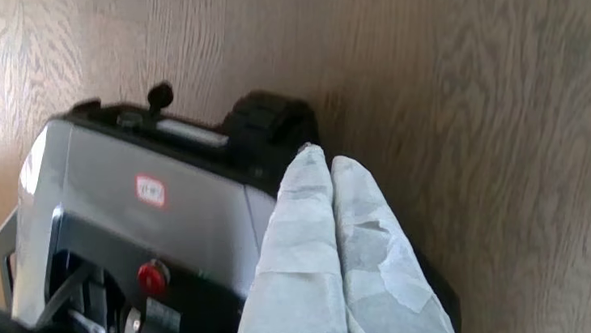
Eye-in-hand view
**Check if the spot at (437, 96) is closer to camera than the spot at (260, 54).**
yes

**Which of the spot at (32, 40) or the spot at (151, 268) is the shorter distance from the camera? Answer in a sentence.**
Pretty sure it's the spot at (151, 268).

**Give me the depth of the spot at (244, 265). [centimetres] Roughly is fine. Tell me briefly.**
41 cm.

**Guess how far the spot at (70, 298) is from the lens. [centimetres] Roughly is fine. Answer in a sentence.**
It's 60 cm away.

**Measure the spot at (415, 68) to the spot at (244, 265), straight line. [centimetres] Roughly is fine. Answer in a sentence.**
I get 29 cm.

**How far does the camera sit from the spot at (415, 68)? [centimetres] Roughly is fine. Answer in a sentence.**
That's 57 cm.

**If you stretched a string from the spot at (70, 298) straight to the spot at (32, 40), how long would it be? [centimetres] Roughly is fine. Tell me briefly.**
roughly 48 cm

